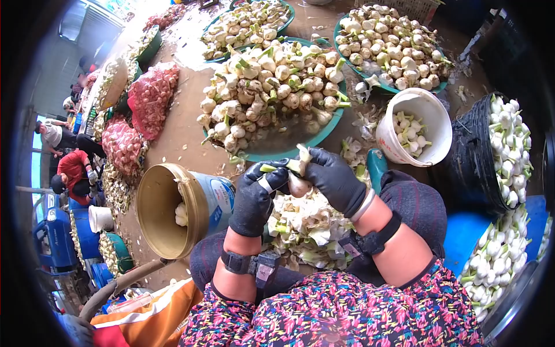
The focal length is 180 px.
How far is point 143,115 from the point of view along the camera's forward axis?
0.918m

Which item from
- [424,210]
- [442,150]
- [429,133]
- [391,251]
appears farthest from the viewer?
[429,133]

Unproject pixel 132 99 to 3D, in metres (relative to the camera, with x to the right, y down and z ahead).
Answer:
(-1.062, -0.504, 0.799)

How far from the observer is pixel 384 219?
0.218m

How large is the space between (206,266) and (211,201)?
0.878ft

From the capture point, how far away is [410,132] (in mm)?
578

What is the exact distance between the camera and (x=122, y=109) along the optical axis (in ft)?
3.551

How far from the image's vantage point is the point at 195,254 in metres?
0.328

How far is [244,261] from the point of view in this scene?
266 mm

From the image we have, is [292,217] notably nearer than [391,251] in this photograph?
No

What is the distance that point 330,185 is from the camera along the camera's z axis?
0.240 meters

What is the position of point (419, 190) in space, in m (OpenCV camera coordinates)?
(0.243, 0.033, 0.259)

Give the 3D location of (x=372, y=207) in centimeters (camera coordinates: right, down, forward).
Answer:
(11.9, 4.9, 22.5)

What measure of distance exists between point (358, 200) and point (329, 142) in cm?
56.8

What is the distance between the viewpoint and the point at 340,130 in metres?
0.733

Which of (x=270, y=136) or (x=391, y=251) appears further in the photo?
(x=270, y=136)

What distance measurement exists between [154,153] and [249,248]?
1.161 m

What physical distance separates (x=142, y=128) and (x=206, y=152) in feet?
2.303

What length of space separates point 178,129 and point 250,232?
1021 millimetres

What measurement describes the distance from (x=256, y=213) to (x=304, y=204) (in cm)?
27.6

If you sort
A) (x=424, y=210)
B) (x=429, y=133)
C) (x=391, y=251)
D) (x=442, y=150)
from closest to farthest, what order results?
1. (x=391, y=251)
2. (x=424, y=210)
3. (x=442, y=150)
4. (x=429, y=133)

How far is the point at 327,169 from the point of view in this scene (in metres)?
0.254
